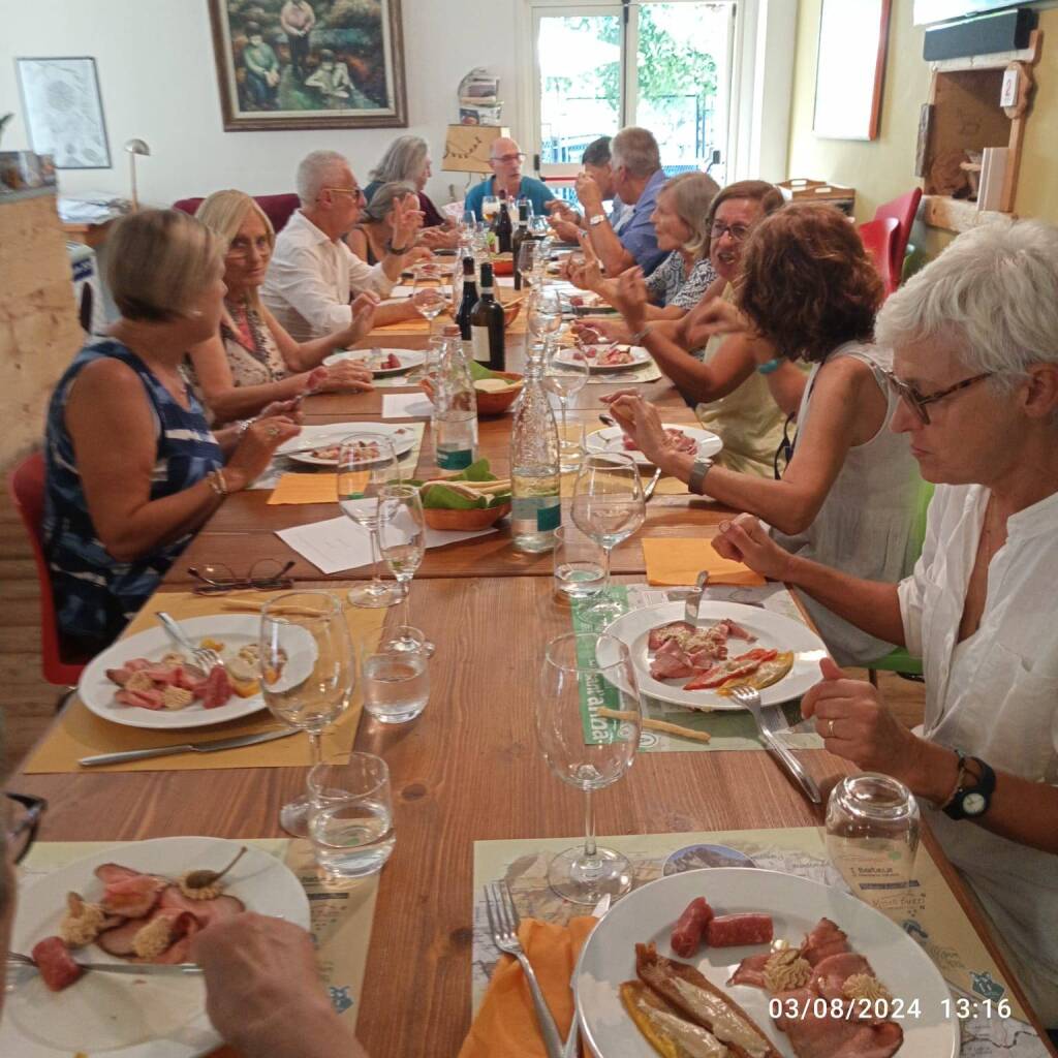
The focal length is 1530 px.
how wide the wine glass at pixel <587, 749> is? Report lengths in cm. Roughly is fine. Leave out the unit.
9
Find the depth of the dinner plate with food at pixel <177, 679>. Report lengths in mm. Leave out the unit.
1632
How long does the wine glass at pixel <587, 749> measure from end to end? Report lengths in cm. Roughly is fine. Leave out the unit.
24
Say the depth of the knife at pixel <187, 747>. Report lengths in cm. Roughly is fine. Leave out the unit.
155
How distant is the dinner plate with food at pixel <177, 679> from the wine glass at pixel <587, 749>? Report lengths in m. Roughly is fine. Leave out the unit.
0.50
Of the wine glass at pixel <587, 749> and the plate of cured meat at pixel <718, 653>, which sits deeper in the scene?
plate of cured meat
